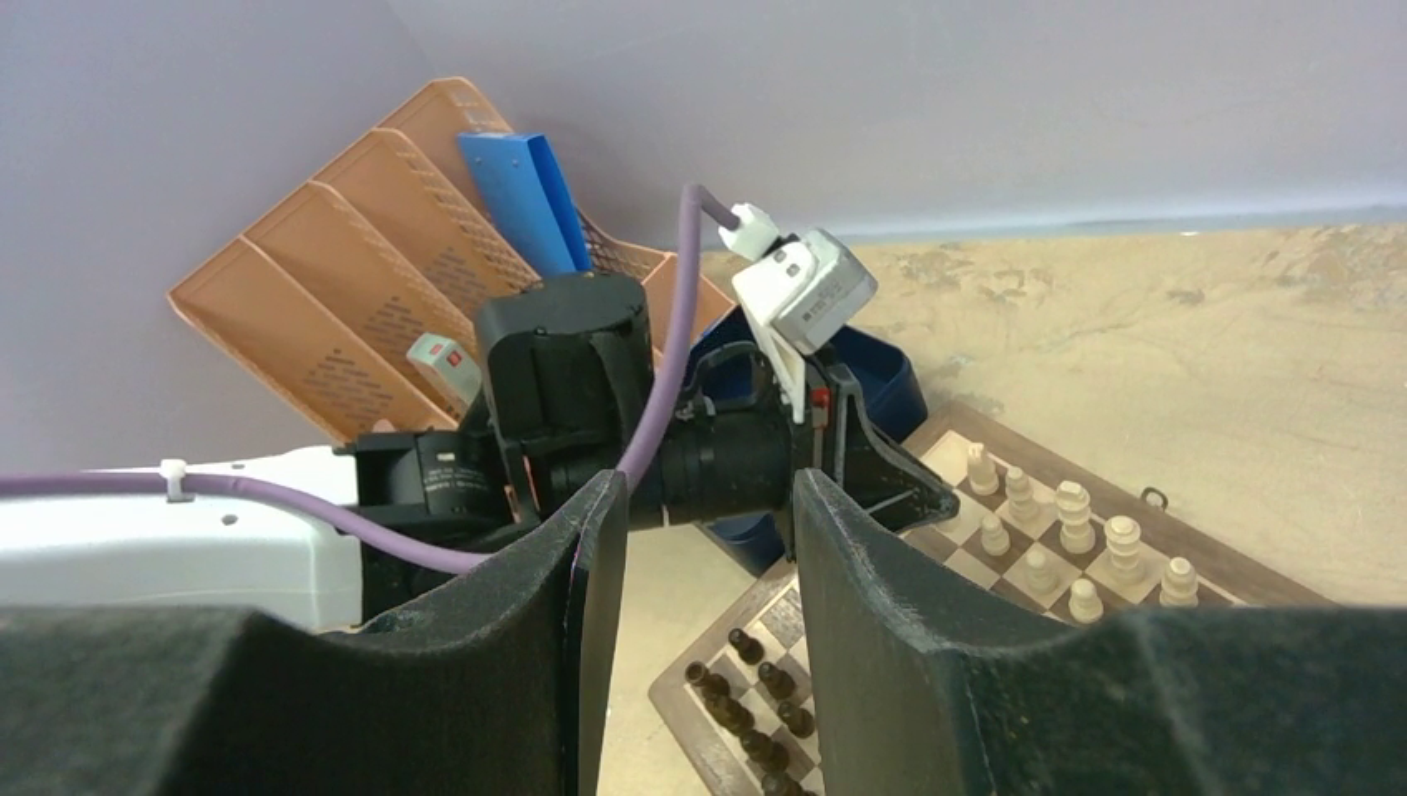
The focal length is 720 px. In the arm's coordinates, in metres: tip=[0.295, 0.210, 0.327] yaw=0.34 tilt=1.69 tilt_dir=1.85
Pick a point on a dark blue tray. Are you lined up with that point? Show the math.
Dark blue tray: at (745, 534)
Where the gripper would land if it went straight down: below the picture
Offset right in the picture ≈ -0.098 m
Offset up in the picture ≈ 0.187 m
Picture right, in the arm's axes = (cos(yaw), sin(yaw)) = (cos(0.34), sin(0.34)) = (0.943, 0.333)
Picture up, in the arm's axes = (-sin(yaw), cos(yaw)) = (-0.333, 0.943)
Move = offset right × picture right + offset up × picture up = -0.098 × (0.943, 0.333) + 0.187 × (-0.333, 0.943) = (-0.155, 0.144) m
Target = tip + move = (0.295, 0.210) + (-0.155, 0.144) = (0.140, 0.354) m
Distance to move = √((-0.155)² + 0.144²) = 0.212 m
Lined up (within 0.02 m)? 0.212 ≥ 0.02, so no
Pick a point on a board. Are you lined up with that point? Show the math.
Board: at (1243, 581)
Where the gripper would land if it went straight down: below the picture
Offset right in the picture ≈ 0.155 m
Offset up in the picture ≈ 0.099 m
Picture right, in the arm's axes = (cos(yaw), sin(yaw)) = (cos(0.34), sin(0.34)) = (0.943, 0.333)
Picture up, in the arm's axes = (-sin(yaw), cos(yaw)) = (-0.333, 0.943)
Move = offset right × picture right + offset up × picture up = 0.155 × (0.943, 0.333) + 0.099 × (-0.333, 0.943) = (0.113, 0.145) m
Target = tip + move = (0.295, 0.210) + (0.113, 0.145) = (0.408, 0.355) m
Distance to move = √(0.113² + 0.145²) = 0.184 m
Lined up (within 0.02 m)? 0.184 ≥ 0.02, so no
